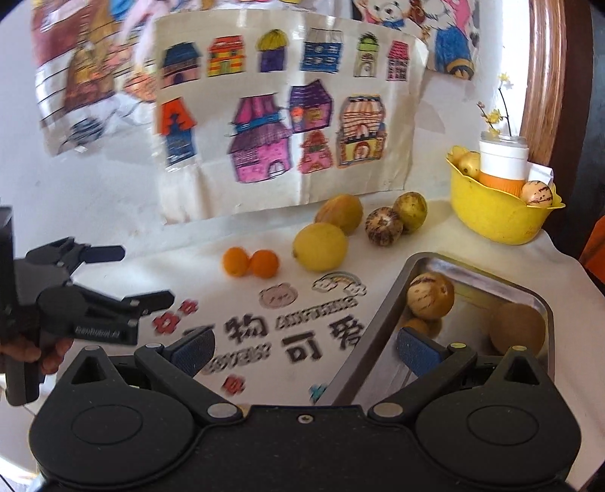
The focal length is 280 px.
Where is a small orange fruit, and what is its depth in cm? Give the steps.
Pixel: (263, 262)
Edges: (250, 264), (279, 264)
Span in pixels = 279 − 250 = 29 px
Physical span ≈ 3.3 cm
Distance = focal length × physical span / span in pixels = 280 × 3.3 / 29 = 31.9 cm
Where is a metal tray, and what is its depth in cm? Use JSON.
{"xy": [373, 373], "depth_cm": 22.9}
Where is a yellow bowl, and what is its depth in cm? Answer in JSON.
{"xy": [498, 216], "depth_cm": 32.8}
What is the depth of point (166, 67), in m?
0.218
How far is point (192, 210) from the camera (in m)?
0.327
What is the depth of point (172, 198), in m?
0.317
